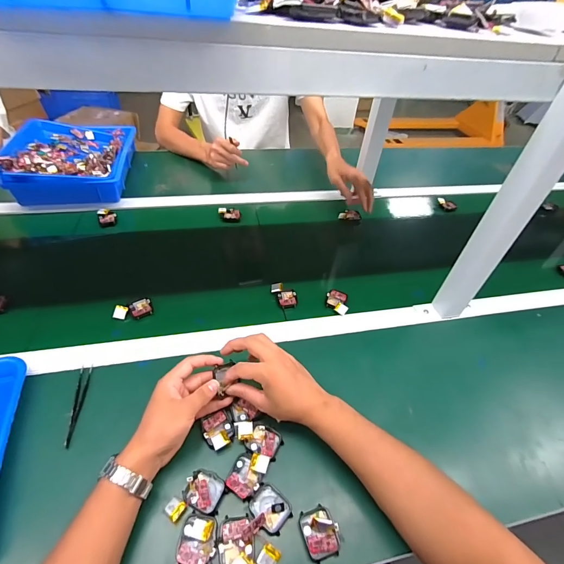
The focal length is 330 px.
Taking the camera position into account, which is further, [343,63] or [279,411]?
[279,411]

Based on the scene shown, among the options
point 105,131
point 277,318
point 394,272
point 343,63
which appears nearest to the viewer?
point 343,63

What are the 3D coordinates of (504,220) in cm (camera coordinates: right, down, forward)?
(32.0, -8.9, 46.9)

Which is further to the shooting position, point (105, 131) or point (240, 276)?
point (240, 276)

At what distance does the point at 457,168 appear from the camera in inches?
71.63

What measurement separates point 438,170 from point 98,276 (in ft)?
6.122

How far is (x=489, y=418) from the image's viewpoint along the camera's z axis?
479 mm

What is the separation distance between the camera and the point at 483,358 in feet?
1.772

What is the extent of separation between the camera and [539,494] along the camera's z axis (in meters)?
0.412

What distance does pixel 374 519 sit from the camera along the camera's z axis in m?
0.376

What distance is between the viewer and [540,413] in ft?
1.605

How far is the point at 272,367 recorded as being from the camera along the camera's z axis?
408mm

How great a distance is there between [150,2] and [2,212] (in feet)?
2.333

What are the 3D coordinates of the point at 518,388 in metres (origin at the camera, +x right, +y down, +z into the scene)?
(0.371, 0.168, 0.513)

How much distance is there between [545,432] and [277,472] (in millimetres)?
391

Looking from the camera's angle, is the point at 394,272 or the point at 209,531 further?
the point at 394,272

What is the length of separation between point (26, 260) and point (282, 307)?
106.7cm

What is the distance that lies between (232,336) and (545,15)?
0.588 m

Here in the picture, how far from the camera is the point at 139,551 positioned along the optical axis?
1.116 feet

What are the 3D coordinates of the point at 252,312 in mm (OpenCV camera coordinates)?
(-53, 56, 598)

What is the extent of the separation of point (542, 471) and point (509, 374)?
14.2 centimetres

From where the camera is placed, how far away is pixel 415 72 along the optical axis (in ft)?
1.106

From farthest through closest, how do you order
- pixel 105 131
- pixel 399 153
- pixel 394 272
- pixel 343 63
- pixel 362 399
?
1. pixel 399 153
2. pixel 394 272
3. pixel 105 131
4. pixel 362 399
5. pixel 343 63
